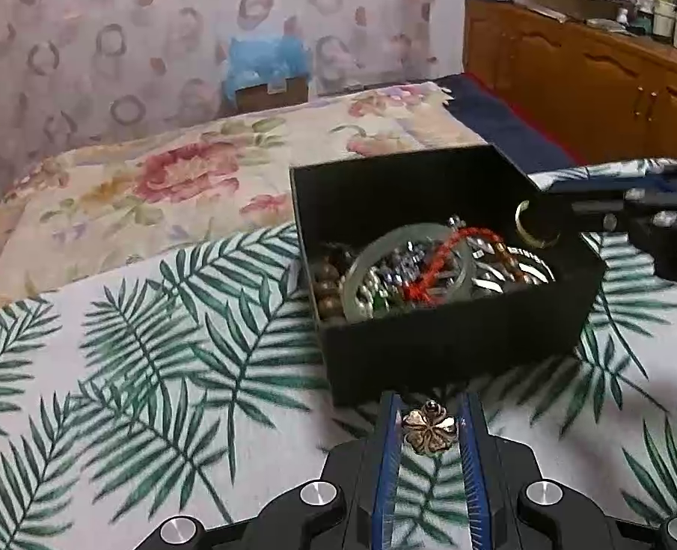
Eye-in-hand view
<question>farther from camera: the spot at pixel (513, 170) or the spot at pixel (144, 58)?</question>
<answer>spot at pixel (144, 58)</answer>
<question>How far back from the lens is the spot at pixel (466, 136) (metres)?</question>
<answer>1.1</answer>
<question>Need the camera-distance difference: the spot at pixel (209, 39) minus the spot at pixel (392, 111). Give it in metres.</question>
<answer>0.5</answer>
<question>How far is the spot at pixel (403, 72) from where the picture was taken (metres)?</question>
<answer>2.0</answer>
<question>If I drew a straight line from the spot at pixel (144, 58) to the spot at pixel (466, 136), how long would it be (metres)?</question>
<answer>1.4</answer>
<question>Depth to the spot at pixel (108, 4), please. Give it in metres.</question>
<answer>1.5</answer>
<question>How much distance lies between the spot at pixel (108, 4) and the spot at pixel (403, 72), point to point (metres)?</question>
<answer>1.4</answer>
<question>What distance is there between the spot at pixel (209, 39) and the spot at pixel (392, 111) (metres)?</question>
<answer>1.0</answer>
